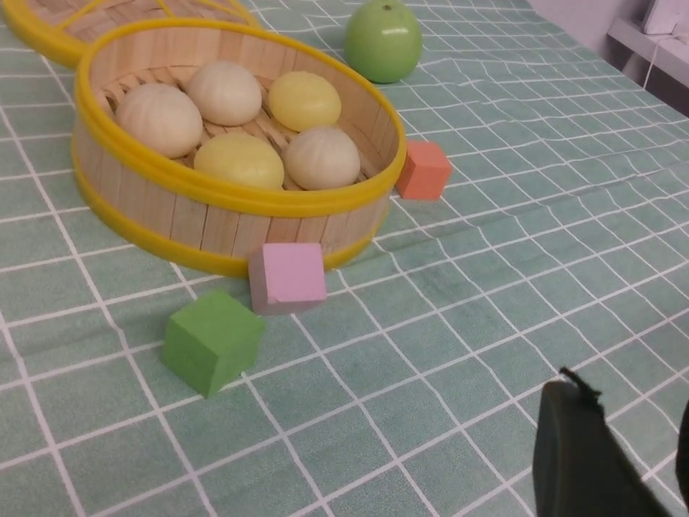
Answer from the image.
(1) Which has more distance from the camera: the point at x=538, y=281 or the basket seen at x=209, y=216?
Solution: point at x=538, y=281
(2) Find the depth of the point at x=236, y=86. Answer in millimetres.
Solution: 465
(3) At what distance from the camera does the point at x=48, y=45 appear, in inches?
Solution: 20.7
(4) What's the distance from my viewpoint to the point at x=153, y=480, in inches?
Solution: 11.8
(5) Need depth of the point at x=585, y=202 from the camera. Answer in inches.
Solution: 24.4
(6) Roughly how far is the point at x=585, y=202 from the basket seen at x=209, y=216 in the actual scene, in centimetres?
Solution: 39.4
